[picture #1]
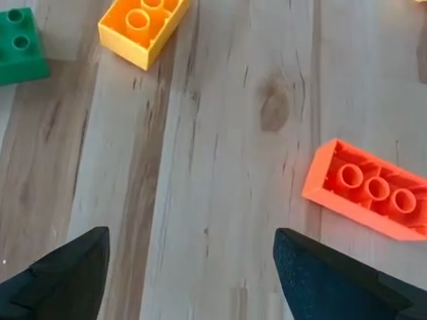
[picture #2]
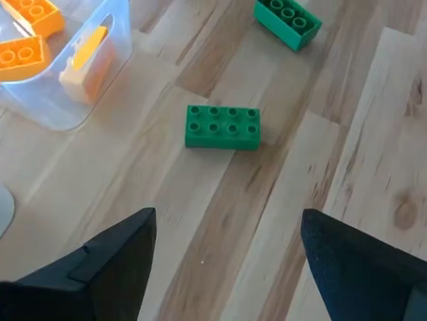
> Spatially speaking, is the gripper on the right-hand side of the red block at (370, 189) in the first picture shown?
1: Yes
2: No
2
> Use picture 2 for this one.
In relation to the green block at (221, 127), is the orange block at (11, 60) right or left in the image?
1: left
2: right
1
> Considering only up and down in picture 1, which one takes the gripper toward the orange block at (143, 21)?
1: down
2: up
2
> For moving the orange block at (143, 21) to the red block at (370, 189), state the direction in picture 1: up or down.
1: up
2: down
2
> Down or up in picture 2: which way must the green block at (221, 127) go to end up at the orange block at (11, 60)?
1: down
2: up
2
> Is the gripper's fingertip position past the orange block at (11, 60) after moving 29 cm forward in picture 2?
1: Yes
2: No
1
